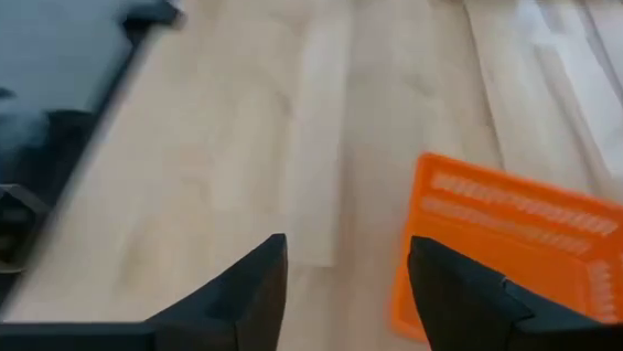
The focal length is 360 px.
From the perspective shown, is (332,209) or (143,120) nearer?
(332,209)

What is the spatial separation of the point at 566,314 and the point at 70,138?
334 millimetres

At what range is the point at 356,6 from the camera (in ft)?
1.374

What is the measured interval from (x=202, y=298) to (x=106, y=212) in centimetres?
22.8

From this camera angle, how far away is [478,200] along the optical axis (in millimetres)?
238

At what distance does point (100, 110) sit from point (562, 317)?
344mm

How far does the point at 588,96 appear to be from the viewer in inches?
13.86

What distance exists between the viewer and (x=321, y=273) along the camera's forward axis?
9.40 inches

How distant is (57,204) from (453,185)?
0.904ft

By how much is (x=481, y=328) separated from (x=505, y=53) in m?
0.398

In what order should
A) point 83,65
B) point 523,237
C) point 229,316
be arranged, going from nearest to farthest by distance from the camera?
point 229,316, point 523,237, point 83,65

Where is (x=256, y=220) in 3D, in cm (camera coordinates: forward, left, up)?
(25.9, 3.9, -3.2)

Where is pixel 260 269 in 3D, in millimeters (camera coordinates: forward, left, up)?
(79, 11, -21)

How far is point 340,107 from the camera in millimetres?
326

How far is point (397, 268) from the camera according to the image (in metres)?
0.239

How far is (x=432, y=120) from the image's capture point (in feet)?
1.057

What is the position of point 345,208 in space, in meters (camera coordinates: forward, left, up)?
(0.268, -0.026, -0.024)

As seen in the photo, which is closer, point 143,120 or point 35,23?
point 143,120

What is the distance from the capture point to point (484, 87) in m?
0.352

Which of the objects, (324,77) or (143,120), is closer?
(143,120)

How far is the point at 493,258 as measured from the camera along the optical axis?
0.249m

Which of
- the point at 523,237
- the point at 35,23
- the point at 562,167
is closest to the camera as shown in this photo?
the point at 523,237

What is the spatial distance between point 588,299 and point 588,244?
0.037 meters
